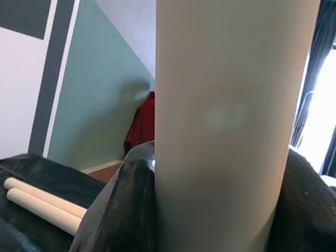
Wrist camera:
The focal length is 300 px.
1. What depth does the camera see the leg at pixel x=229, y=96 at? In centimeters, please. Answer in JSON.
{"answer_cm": 5.7}
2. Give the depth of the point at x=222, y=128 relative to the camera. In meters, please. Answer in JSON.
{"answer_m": 0.058}
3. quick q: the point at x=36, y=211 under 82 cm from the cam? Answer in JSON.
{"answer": true}
